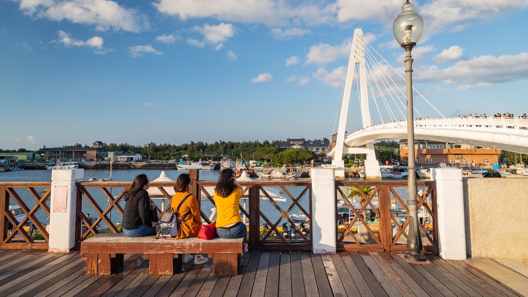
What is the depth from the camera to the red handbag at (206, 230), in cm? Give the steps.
Edges: (197, 236), (216, 236)
Actual size across the view ~ 22.6 cm
Apparent size = 216 - 197 = 19 px
Focal length ~ 300 px
Depth = focal length * actual size / apparent size = 300 * 22.6 / 19 = 356.8 cm
